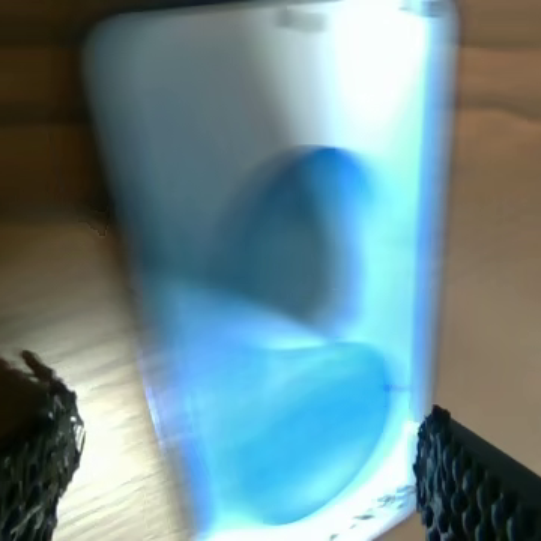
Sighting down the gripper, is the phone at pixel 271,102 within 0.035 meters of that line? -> No.
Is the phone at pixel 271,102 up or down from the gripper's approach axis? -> Up.
